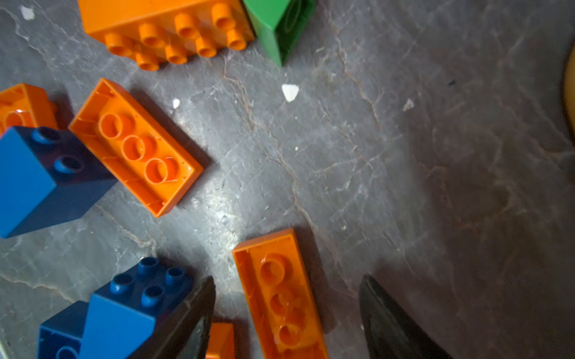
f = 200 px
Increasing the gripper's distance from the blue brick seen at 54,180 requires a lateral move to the right.
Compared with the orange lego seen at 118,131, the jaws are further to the right in the image.
